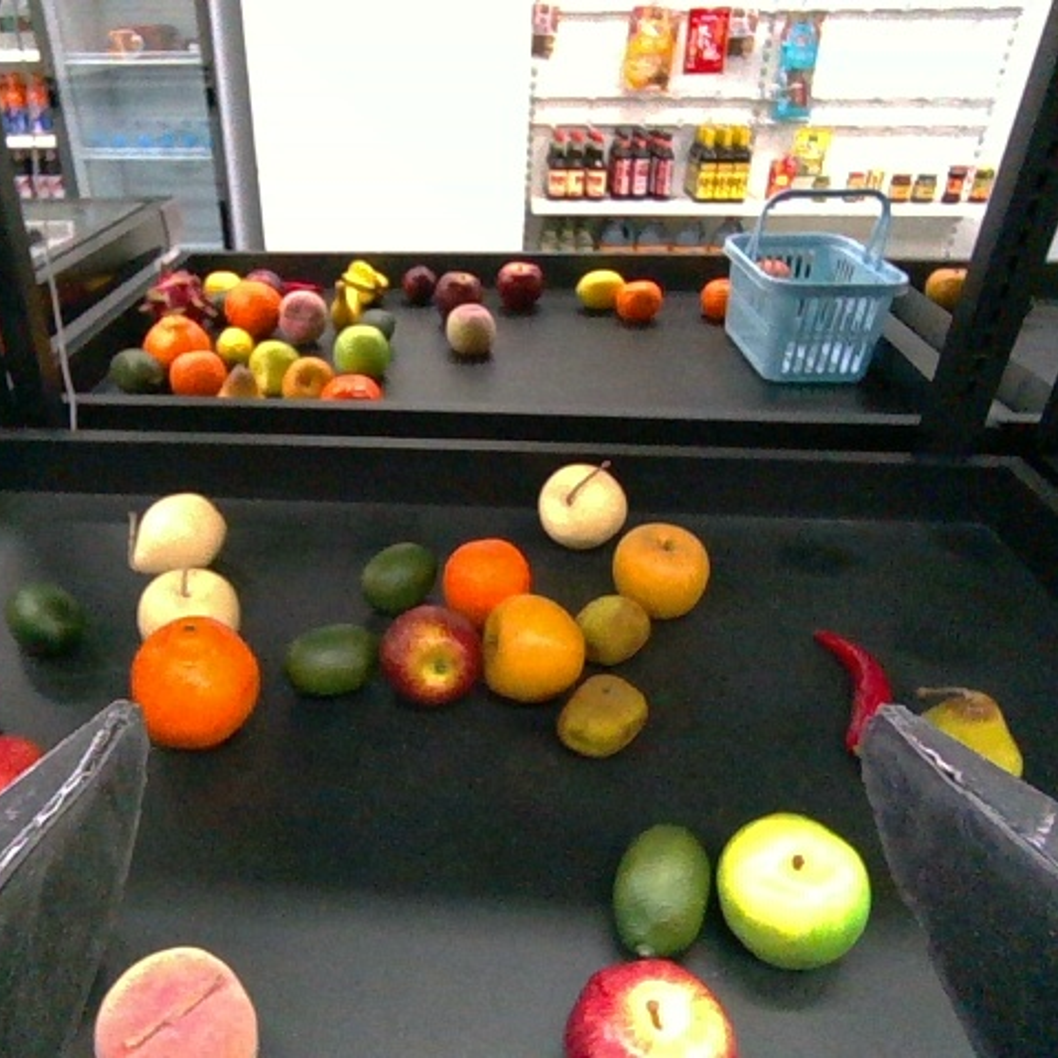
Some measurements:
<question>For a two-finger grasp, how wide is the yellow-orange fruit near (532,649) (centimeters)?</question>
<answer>Probably around 8.3 centimeters.</answer>
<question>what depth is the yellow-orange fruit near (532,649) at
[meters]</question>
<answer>Looks like 0.693 meters.</answer>
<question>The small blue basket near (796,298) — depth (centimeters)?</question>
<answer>About 136.0 centimeters from the camera.</answer>
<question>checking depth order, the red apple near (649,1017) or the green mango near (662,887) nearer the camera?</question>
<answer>It's the red apple.</answer>
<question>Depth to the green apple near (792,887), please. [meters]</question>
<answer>Somewhere near 0.503 meters.</answer>
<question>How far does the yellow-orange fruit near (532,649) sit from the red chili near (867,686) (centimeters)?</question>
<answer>~27.8 centimeters</answer>
